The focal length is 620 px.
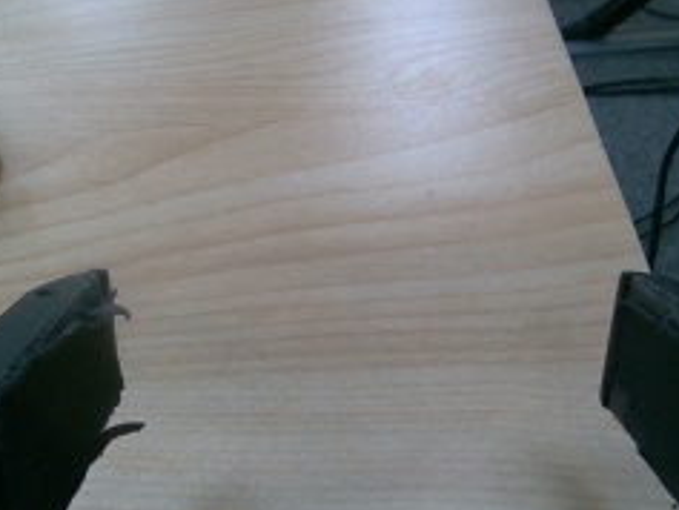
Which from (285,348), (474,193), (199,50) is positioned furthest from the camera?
(199,50)

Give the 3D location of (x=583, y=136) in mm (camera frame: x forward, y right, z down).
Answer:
(169, 64, -31)

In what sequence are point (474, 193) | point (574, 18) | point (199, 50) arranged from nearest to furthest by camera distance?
1. point (474, 193)
2. point (199, 50)
3. point (574, 18)

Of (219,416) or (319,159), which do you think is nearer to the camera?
(219,416)

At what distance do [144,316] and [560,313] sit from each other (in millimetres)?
93

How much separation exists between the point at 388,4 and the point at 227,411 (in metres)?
0.157

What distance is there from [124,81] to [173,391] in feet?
0.392

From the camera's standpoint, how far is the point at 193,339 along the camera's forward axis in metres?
0.137

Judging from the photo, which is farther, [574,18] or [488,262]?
[574,18]

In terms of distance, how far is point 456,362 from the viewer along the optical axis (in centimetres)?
12.9

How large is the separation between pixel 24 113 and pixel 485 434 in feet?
0.567

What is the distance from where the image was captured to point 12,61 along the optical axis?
0.721 feet

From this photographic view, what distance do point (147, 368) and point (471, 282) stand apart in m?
0.074

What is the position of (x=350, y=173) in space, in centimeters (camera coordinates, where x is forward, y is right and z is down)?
(16.7, 0.3, -2.2)

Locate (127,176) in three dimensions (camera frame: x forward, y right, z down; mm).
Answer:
(174, -60, -22)

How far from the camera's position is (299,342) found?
13.5cm

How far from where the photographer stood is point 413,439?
119 mm

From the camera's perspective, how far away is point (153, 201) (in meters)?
0.166

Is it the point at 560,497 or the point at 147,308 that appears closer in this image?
the point at 560,497

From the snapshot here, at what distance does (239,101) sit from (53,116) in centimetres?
6.1

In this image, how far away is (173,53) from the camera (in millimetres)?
212

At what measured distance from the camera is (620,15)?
3.945 ft

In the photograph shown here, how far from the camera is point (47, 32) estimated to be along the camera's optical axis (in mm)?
230
